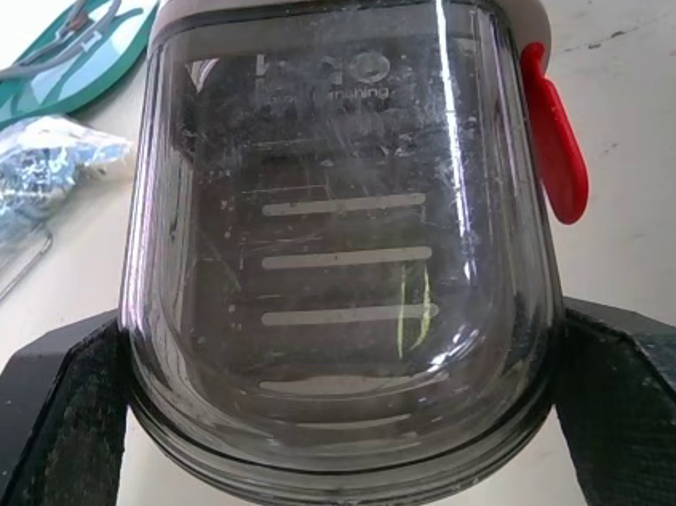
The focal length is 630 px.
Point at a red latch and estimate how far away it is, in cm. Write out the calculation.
Pixel: (556, 133)
Endpoints: (523, 49), (579, 219)
Span in pixels = √((579 − 523)² + (219 − 49)²) = 179 px
Real span ≈ 3.0 cm
Distance = focal length × real span ÷ span in pixels = 630 × 3.0 ÷ 179 = 10.6 cm
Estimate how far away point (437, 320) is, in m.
0.082
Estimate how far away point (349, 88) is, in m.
0.095
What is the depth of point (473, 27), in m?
0.096
